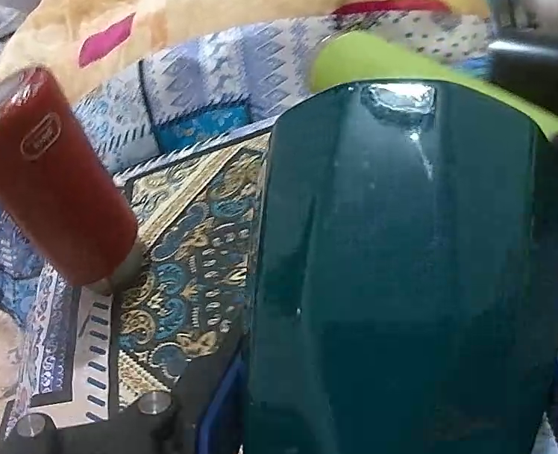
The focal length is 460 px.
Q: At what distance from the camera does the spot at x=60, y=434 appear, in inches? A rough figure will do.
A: Maybe 3 inches.
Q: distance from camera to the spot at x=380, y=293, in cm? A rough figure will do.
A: I'd say 7 centimeters.
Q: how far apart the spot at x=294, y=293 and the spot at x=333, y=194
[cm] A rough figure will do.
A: Roughly 2 centimeters in a straight line.
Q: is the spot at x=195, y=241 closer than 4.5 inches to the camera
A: No.
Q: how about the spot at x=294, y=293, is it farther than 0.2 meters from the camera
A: No.
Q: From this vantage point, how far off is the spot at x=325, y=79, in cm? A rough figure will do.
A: The camera is 26 centimeters from the spot at x=325, y=79.
